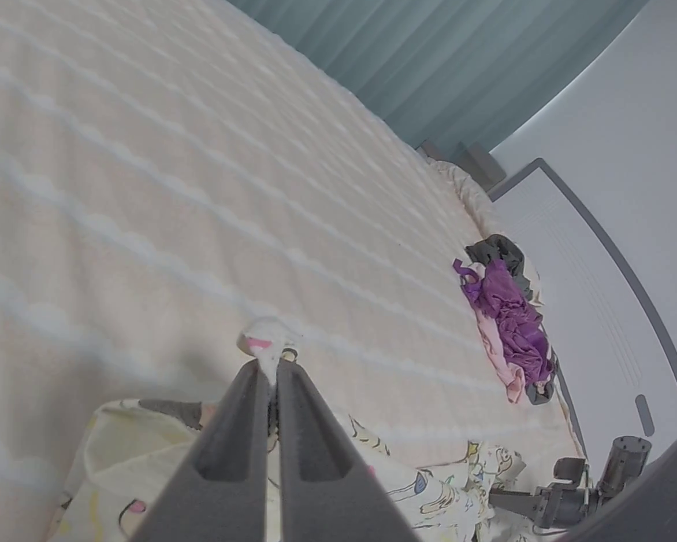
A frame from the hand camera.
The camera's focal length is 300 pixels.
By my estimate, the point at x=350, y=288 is 35.5 cm from the camera.
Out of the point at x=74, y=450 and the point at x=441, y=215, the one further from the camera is the point at x=441, y=215.
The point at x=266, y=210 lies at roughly 30.8 cm from the camera.
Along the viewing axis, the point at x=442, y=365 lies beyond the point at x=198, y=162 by 16.5 cm.
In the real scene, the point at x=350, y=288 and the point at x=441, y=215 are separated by 64.3 cm, point to point.
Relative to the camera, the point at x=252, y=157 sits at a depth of 33.8 cm.
